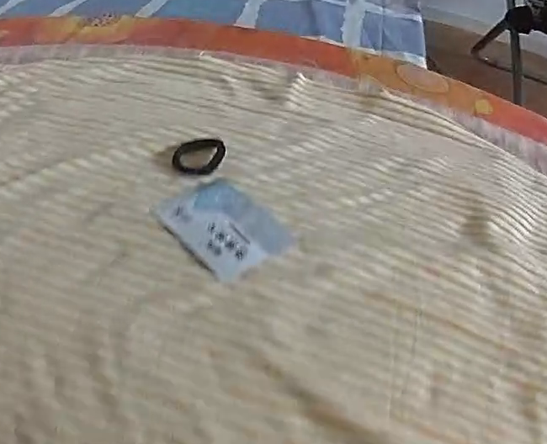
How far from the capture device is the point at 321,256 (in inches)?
12.49

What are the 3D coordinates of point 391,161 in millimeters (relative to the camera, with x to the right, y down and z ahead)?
(94, -49, 403)

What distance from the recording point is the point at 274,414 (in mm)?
239

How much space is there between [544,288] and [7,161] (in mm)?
402

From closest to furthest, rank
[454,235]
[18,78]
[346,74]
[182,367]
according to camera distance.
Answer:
[182,367] < [454,235] < [18,78] < [346,74]

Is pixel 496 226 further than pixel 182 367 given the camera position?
Yes

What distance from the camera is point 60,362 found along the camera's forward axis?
0.244m

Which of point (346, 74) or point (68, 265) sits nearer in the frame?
point (68, 265)

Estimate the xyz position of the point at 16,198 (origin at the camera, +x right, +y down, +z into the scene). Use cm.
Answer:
(-17.7, -2.1, 33.2)

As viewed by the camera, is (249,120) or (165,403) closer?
(165,403)

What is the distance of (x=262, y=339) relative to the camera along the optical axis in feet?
0.887

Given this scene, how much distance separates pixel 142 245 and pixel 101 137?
126 millimetres

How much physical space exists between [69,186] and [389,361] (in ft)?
0.786

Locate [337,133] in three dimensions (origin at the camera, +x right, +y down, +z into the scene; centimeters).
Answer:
(5.4, -7.3, 42.2)

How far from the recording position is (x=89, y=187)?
34.4 centimetres

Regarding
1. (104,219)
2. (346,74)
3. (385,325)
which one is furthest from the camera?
(346,74)

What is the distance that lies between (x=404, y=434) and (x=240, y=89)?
0.328 metres

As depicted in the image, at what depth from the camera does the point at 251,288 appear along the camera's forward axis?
29.5cm

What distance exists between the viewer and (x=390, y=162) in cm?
40.1

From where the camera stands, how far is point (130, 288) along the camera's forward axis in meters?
0.286

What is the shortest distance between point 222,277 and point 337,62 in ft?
1.171

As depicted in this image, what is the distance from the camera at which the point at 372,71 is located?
22.08 inches

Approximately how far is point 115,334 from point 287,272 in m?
0.106
